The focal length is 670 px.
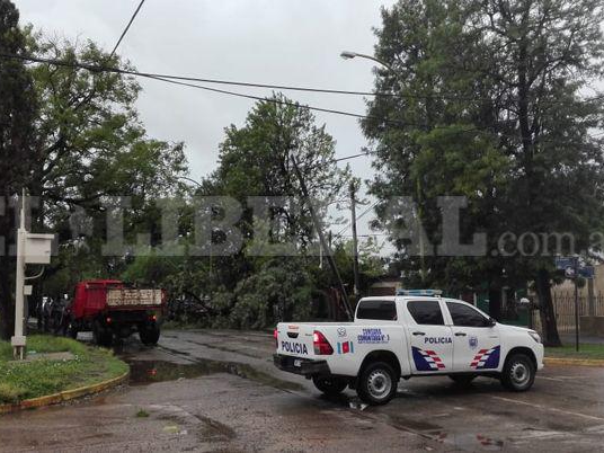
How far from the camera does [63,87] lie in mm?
28463

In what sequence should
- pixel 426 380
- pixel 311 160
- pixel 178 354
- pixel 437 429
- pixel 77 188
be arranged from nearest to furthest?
1. pixel 437 429
2. pixel 426 380
3. pixel 178 354
4. pixel 77 188
5. pixel 311 160

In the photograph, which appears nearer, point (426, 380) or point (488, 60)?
point (426, 380)

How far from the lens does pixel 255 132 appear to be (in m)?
34.7

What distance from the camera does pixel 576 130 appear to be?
20.3m

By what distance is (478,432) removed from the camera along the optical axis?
8.52m

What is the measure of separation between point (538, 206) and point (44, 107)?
63.4 feet

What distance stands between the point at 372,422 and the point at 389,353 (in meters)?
1.72

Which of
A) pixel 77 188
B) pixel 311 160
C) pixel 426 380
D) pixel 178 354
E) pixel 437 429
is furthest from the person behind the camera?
pixel 311 160

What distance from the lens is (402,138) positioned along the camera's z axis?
24.4 meters

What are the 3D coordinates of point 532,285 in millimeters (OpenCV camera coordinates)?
(7865, 2021, 22986)

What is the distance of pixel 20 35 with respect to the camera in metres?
20.6

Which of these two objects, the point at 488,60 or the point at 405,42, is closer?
the point at 488,60

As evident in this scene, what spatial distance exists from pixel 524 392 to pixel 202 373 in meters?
6.85

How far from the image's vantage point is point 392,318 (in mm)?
11305

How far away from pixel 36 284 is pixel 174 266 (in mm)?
11160

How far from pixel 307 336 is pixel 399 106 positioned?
17592 mm

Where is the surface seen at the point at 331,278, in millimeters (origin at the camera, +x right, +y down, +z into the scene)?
(1544, 2718, 34693)

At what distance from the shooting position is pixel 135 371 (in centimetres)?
1544

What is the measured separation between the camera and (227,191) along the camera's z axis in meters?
35.2

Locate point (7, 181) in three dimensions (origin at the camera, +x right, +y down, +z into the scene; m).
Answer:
(-9.01, -1.36, 20.27)

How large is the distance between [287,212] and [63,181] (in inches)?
462
